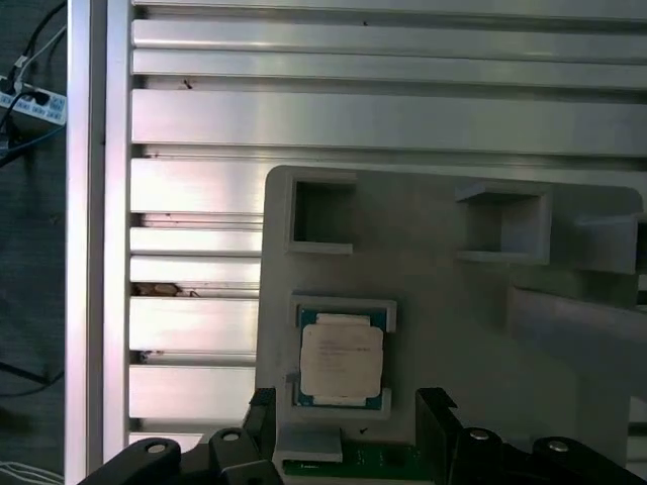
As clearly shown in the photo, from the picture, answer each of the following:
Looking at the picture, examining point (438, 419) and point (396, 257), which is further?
point (396, 257)

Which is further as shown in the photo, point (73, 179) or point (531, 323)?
point (73, 179)

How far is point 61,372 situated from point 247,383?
106.2cm

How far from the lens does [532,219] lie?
19.4cm

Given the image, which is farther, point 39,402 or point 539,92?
point 39,402

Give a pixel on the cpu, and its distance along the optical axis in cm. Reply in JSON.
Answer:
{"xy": [343, 354], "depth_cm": 21.0}

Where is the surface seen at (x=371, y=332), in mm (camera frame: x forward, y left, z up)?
(211, -26, -45)

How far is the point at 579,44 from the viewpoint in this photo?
231 mm

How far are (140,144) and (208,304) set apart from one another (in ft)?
0.331

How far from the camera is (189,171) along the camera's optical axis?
22.8 cm

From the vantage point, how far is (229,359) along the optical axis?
0.761ft

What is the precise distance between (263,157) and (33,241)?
106.5 cm

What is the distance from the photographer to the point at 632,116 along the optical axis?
232 millimetres

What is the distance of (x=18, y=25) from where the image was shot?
1015 millimetres

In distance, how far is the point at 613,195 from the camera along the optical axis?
0.747 feet

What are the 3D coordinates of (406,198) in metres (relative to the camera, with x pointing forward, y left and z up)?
(0.224, -0.048, 0.028)

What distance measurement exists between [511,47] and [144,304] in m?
0.259

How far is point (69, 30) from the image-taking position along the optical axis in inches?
8.84
